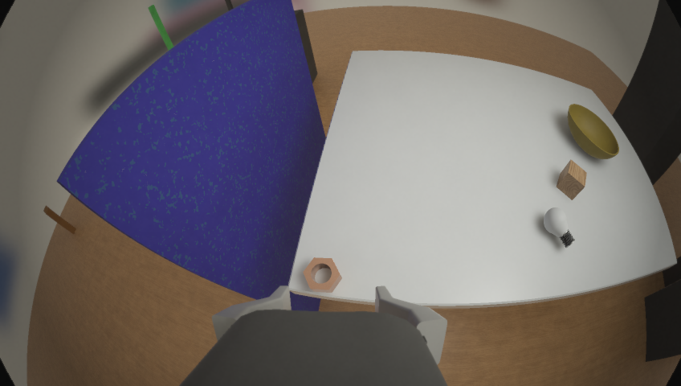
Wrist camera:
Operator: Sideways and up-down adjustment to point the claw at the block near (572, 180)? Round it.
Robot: 13 inches right and 3 inches up.
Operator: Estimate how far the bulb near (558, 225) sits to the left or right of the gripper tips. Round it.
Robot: 10 inches right.
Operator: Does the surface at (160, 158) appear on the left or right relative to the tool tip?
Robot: Left.
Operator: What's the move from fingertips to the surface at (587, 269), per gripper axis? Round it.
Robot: 13 inches right, 1 inch down and 2 inches forward.
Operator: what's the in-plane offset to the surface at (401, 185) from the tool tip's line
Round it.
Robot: 3 inches right and 3 inches up.
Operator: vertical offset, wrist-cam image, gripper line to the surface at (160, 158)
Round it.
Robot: 4 inches up.
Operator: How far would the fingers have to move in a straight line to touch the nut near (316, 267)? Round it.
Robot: 4 inches.
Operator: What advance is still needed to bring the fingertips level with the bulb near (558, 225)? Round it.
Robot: 2 inches.
